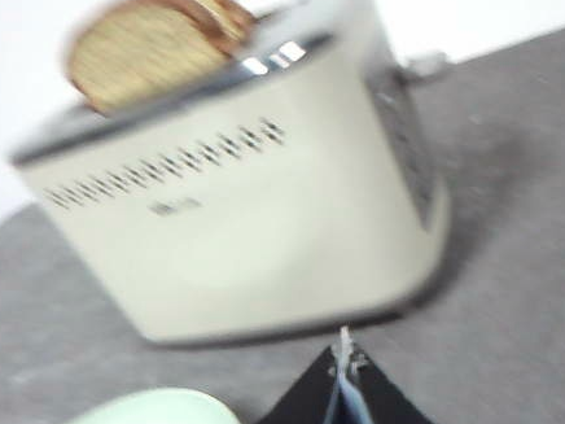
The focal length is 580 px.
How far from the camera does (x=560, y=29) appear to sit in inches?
26.60

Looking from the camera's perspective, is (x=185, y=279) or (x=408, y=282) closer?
(x=408, y=282)

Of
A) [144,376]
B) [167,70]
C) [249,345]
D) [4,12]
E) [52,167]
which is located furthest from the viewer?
[4,12]

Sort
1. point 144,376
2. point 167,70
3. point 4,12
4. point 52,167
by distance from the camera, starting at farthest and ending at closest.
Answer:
point 4,12 > point 144,376 > point 52,167 > point 167,70

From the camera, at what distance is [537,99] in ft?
1.81

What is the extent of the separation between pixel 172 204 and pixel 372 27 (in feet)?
0.51

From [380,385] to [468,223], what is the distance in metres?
0.34

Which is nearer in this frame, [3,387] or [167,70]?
[167,70]

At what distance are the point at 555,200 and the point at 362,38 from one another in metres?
0.19

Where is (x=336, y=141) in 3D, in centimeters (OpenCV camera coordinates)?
(2.9, -3.8, 31.4)

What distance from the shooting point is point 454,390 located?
300 mm

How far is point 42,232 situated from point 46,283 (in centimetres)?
20.8

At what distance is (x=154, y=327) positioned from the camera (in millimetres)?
437

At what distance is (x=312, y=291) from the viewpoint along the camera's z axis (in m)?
0.36

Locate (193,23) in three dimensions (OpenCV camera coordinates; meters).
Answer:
(-0.046, -0.100, 0.325)

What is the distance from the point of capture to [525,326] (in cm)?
31.5

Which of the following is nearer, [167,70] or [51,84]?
[167,70]

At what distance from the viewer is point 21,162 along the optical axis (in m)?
0.38

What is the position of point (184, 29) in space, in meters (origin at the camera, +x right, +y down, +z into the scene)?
(-0.051, -0.097, 0.327)

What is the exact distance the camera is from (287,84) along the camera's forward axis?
29.9 centimetres

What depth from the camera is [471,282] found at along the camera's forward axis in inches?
14.48

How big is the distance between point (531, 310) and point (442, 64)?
0.523 ft

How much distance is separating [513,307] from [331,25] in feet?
0.62
